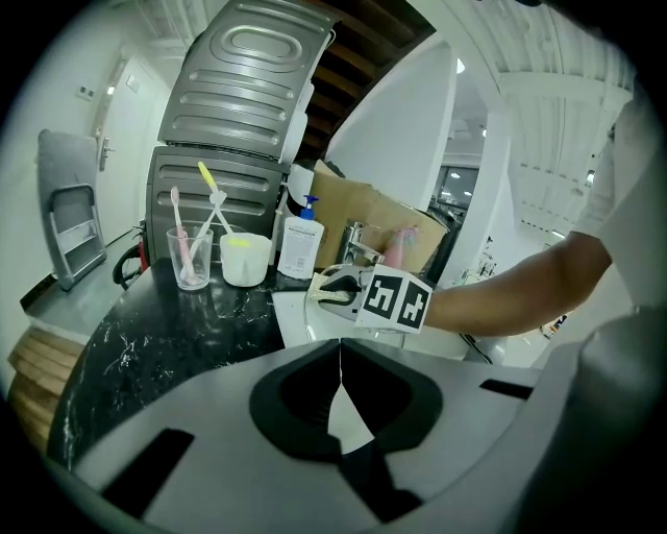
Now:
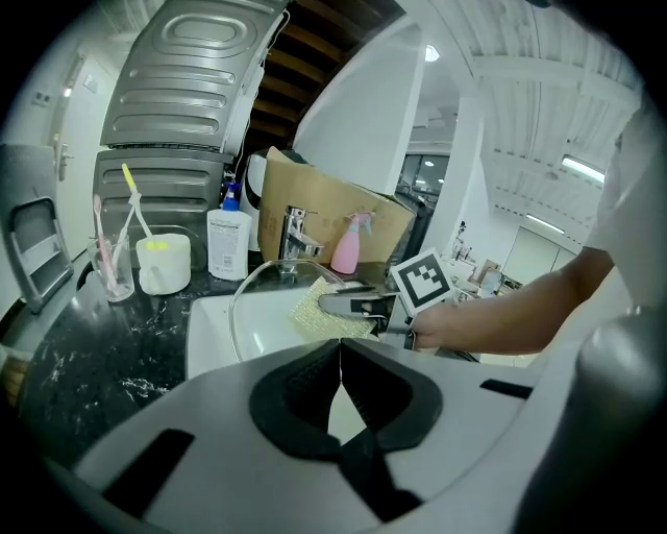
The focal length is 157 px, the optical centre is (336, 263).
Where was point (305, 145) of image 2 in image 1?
[339, 156]
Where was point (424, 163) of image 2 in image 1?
[450, 175]
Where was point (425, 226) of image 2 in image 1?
[453, 241]
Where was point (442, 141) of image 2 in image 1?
[468, 153]
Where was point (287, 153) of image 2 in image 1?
[329, 166]
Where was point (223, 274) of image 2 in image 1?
[294, 273]
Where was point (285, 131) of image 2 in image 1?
[319, 142]
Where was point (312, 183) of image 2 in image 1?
[367, 198]
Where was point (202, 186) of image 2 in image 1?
[262, 191]
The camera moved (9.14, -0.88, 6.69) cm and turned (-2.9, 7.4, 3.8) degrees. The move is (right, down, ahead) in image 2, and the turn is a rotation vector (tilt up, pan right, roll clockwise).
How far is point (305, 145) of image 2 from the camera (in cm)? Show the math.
Same point in image 1: (339, 156)
Lens distortion: too large to triangulate
Depth ≈ 163.4 cm
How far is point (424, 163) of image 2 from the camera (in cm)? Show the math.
Same point in image 1: (450, 175)
Lens distortion: too large to triangulate
Depth ≈ 453.1 cm
